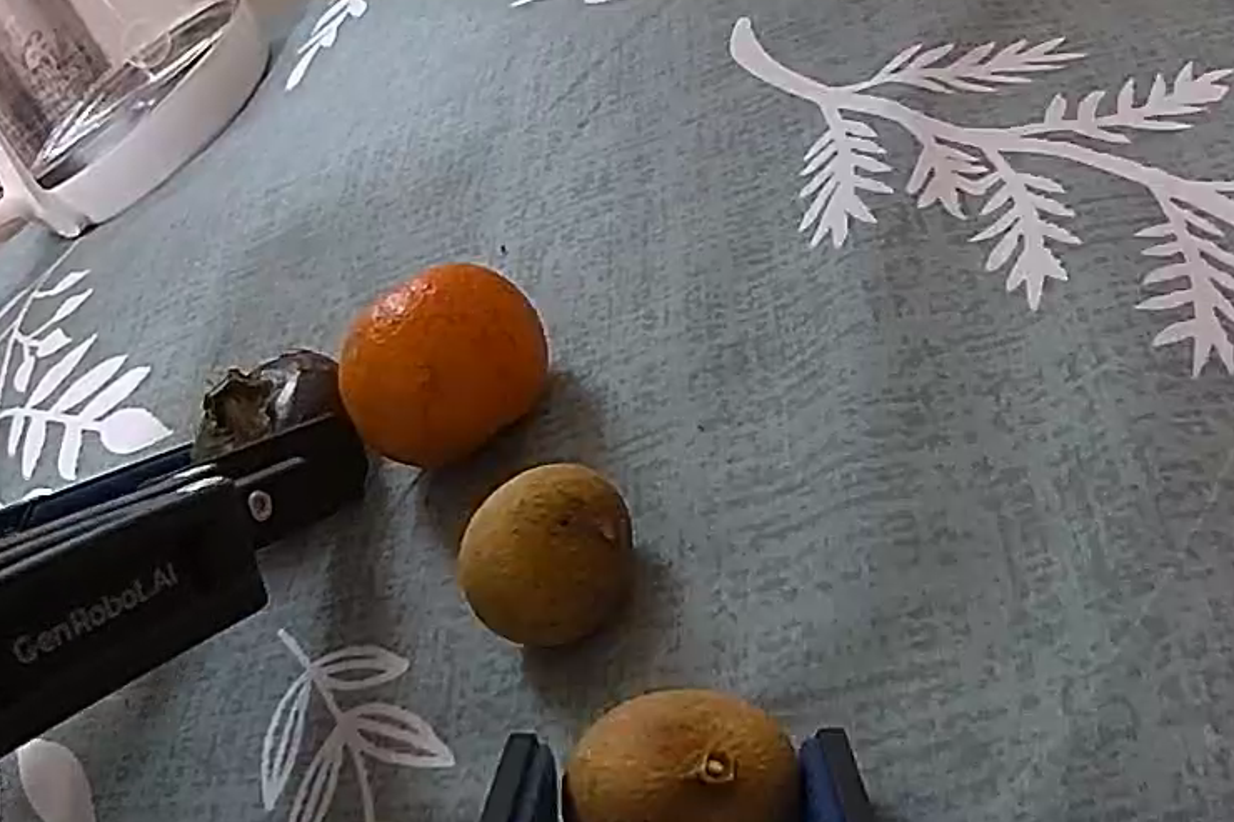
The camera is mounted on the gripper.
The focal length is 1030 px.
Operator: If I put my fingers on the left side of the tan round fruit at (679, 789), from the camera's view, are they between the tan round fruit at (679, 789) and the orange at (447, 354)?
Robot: yes
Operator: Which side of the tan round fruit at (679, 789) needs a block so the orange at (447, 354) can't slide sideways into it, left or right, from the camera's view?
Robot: left
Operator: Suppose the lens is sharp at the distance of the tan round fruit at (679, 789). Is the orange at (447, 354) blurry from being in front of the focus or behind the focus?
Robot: behind the focus
